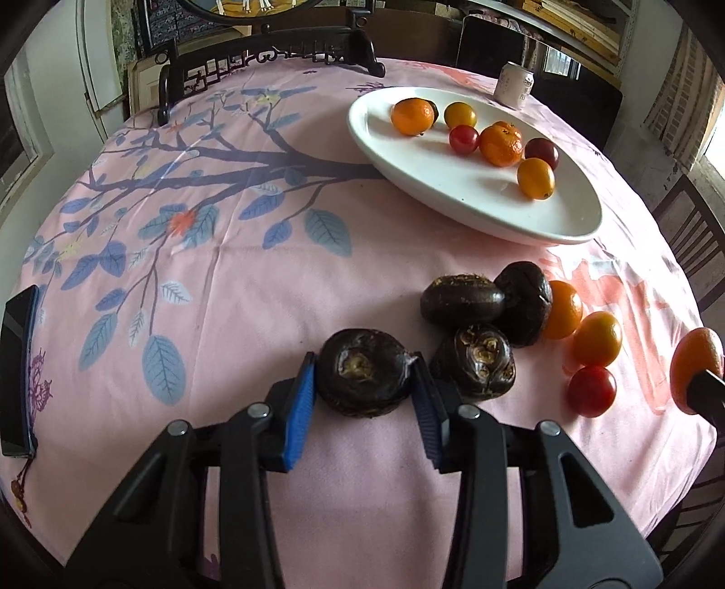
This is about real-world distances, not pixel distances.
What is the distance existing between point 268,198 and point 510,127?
257 mm

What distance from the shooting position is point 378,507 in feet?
0.308

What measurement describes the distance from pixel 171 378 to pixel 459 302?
0.149 m

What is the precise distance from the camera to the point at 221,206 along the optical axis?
0.182 m

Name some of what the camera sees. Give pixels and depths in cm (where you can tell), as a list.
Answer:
- dark brown water chestnut [363, 369]
- white oval plate [453, 190]
- dark phone [18, 367]
- red cherry tomato [592, 390]: 10.6 cm

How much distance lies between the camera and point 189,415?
0.349ft

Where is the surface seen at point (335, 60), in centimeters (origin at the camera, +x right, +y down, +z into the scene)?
(-5.3, -43.3, 39.8)

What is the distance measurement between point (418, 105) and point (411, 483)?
28.2 cm

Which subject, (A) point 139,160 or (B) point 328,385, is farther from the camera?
(A) point 139,160

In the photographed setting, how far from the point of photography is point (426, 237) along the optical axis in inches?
7.04

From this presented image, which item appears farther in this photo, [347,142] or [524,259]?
[347,142]

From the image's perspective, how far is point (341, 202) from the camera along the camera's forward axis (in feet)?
0.624

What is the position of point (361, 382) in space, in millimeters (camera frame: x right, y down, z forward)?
(-1, 37, 106)

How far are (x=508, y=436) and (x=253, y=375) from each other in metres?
0.112

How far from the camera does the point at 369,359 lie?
11.1 centimetres

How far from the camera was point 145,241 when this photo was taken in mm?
161

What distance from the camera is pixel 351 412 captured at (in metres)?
0.107

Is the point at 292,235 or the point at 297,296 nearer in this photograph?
the point at 297,296
